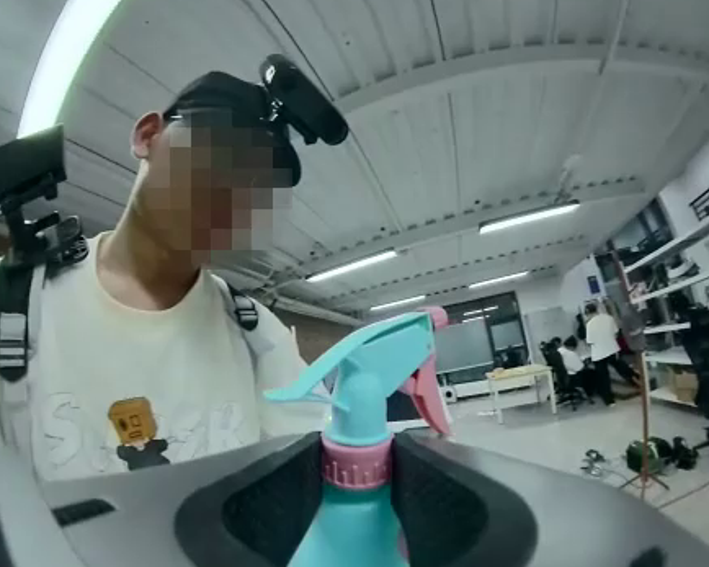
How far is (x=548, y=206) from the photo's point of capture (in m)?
2.405

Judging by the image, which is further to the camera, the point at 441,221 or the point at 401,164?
the point at 441,221

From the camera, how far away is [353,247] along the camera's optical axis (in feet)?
12.055

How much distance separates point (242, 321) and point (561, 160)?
3412mm

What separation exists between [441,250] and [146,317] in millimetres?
4287

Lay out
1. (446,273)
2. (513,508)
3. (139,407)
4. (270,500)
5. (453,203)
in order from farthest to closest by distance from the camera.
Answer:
(446,273) → (453,203) → (139,407) → (270,500) → (513,508)

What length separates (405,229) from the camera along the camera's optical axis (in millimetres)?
3401

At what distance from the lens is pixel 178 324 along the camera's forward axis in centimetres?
25.1

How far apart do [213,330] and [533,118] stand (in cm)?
274.3

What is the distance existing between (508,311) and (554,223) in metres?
2.169

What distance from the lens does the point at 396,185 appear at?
8.429 ft

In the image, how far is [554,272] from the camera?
4673 mm

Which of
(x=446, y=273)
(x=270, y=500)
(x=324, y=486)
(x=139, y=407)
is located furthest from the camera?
(x=446, y=273)

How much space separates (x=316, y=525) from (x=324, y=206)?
2.854 meters

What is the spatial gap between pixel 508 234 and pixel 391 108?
3.248 m

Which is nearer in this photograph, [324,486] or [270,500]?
[270,500]

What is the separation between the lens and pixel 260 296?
382.5 cm

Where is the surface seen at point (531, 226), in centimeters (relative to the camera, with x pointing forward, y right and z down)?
(350.9, 286.4, -100.2)

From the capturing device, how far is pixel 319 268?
380.7 cm

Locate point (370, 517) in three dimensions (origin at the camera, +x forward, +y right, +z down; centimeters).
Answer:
(8.3, 0.7, 10.6)

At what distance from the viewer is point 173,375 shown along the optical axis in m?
0.225

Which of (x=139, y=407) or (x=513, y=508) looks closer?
(x=513, y=508)

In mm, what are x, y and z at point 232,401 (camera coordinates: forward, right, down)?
(279, -161, 150)
